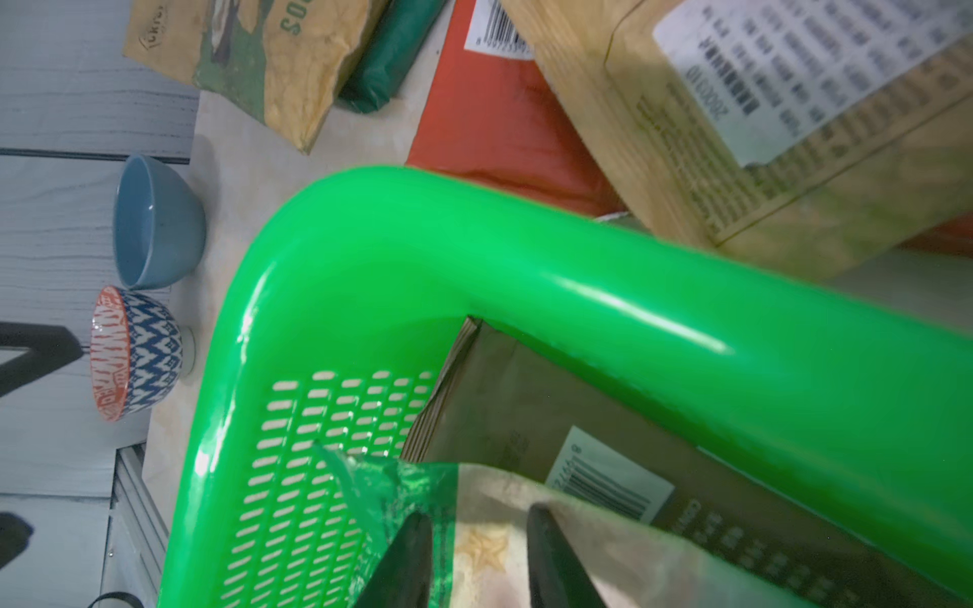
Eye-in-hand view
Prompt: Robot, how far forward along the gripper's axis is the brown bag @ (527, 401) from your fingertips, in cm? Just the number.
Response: 2.5

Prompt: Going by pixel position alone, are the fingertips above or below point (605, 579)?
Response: above

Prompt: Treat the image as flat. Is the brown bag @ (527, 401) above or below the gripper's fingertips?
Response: above

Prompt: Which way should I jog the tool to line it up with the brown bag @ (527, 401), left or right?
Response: right

